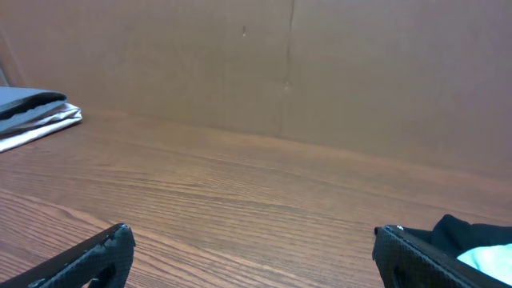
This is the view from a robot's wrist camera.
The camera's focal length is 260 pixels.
Aligning the TCP with the dark cloth at (456, 236) requires a shift to the right.
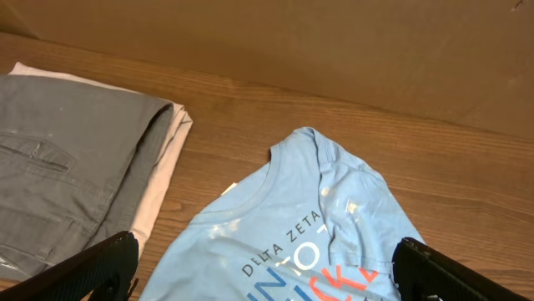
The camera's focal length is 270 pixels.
Aligning the TCP with the light blue T-shirt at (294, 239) requires a shift to the right.
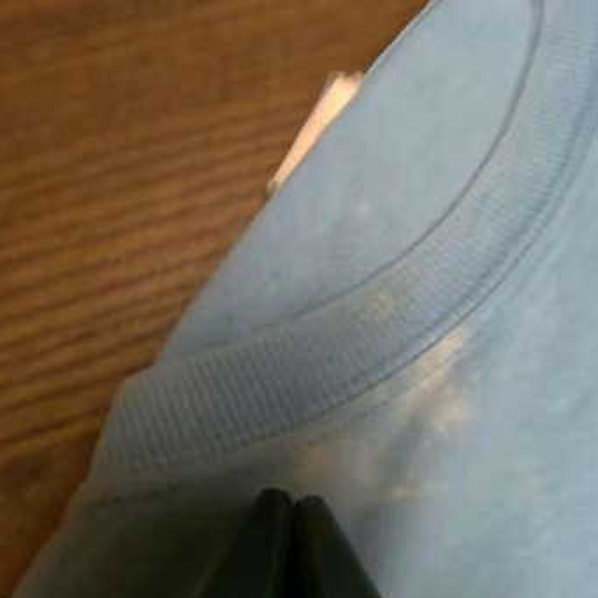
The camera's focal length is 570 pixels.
Aligning the TCP with the light blue T-shirt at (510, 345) requires a shift to the right.
